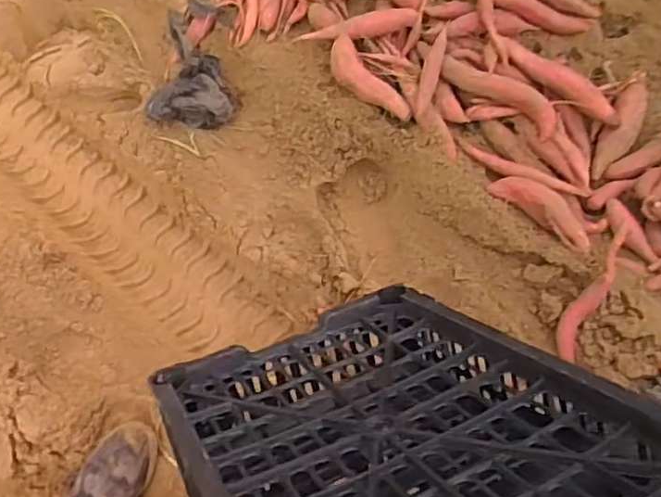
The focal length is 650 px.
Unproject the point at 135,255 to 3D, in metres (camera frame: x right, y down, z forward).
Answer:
(-0.393, 0.014, 1.304)

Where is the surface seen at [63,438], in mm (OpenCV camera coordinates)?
(-450, 319, 1092)

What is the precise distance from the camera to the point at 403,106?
129.4cm

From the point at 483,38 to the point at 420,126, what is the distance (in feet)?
0.793

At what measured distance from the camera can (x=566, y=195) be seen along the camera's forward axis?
128.6 cm

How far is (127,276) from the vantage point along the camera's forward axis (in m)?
1.293

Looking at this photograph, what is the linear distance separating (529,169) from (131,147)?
81.4 centimetres

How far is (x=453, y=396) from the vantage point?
2.013ft

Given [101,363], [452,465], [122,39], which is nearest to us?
[452,465]

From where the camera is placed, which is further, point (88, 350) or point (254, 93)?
point (254, 93)

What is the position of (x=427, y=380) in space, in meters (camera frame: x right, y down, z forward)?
(0.098, 0.133, 0.665)

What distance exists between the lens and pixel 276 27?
1.382m

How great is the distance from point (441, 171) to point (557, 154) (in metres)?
0.227

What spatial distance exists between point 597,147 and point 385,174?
44.0cm

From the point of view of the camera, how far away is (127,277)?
4.243ft

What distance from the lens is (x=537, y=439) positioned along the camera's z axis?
21.38 inches

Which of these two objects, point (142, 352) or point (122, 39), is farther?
point (122, 39)

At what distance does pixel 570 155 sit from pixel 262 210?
1.978 feet

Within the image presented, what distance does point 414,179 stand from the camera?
1.294m

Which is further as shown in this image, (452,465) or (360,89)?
(360,89)

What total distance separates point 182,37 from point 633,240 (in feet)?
3.320

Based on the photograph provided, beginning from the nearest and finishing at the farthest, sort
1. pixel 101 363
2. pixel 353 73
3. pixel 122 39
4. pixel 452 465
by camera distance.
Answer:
1. pixel 452 465
2. pixel 101 363
3. pixel 353 73
4. pixel 122 39

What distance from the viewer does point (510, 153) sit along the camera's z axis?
129.1cm
